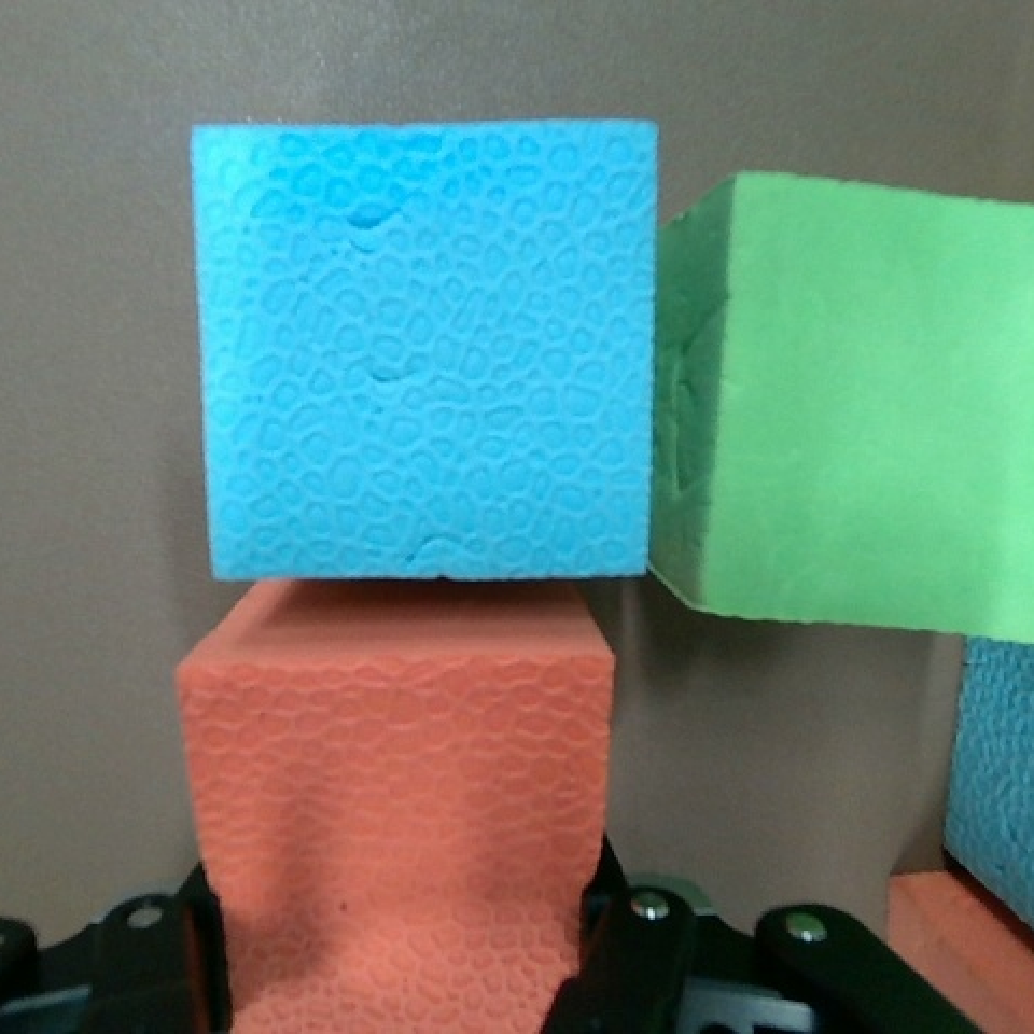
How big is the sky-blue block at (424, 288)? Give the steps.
Physical span ≈ 5.8 cm
Endpoints: (424, 126), (424, 576)
Span in the image = 576 - 126 = 450 px
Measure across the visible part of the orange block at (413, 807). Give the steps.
Physical span ≈ 5.5 cm
Endpoints: (194, 807), (602, 807)
Span in the image = 602 - 194 = 408 px
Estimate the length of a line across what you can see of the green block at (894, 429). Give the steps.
Physical span ≈ 5.9 cm
Endpoints: (878, 624), (915, 193)
Span in the image = √((915 - 878)² + (624 - 193)²) = 433 px
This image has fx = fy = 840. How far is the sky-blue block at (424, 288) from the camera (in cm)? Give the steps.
Distance = focal length × physical span / span in the image = 840 × 5.8 / 450 = 10.8 cm
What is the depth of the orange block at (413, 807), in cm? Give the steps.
Distance = focal length × physical span / span in the image = 840 × 5.5 / 408 = 11.3 cm
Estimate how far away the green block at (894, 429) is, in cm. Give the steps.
Distance = focal length × physical span / span in the image = 840 × 5.9 / 433 = 11.4 cm
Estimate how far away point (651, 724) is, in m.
0.183
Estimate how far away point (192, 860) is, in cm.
18.6
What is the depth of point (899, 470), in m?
0.114
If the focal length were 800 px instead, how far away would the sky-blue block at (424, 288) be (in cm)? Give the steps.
Distance = focal length × physical span / span in the image = 800 × 5.8 / 450 = 10.3 cm
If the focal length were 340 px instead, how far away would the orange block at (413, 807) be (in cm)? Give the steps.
Distance = focal length × physical span / span in the image = 340 × 5.5 / 408 = 4.6 cm
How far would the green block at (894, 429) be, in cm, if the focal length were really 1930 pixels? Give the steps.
Distance = focal length × physical span / span in the image = 1930 × 5.9 / 433 = 26.3 cm
